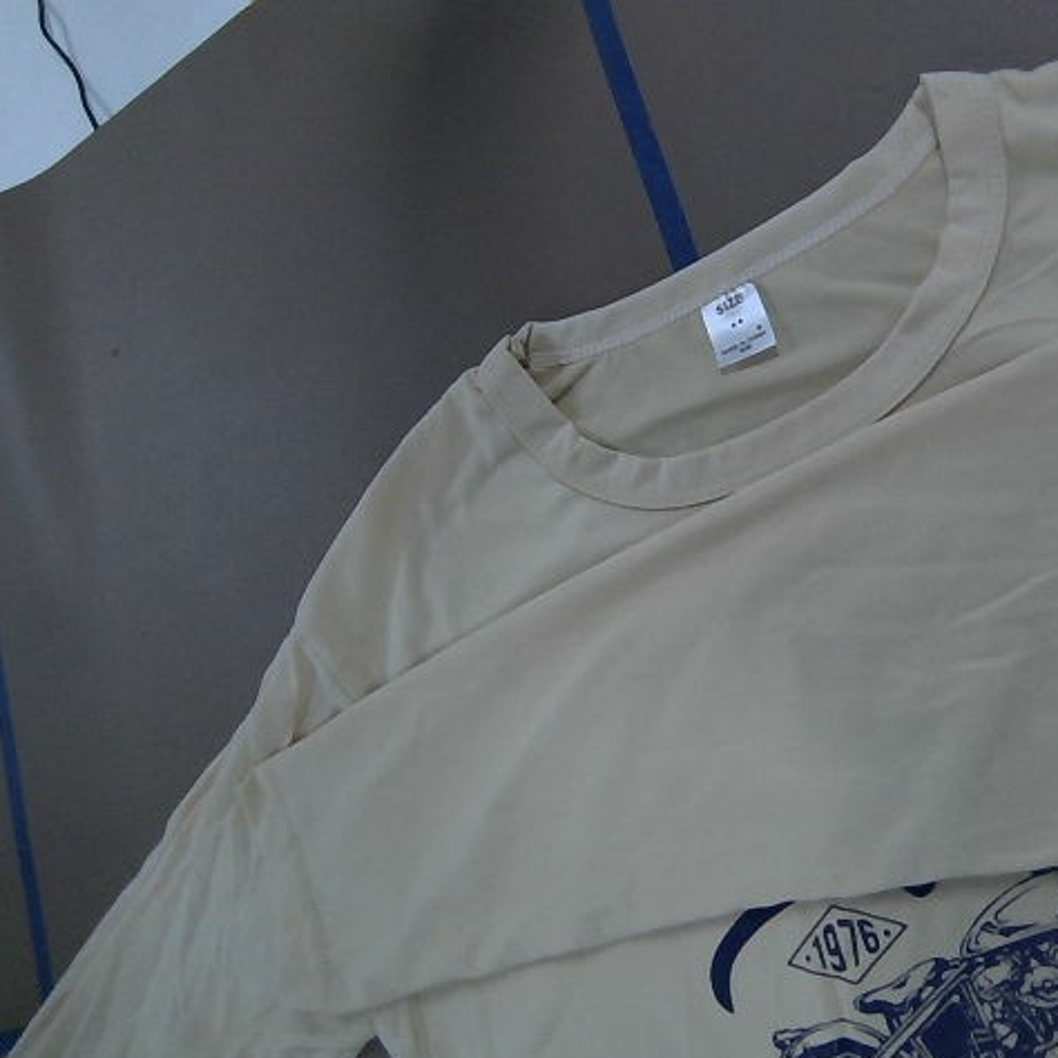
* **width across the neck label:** 2.1 centimetres.
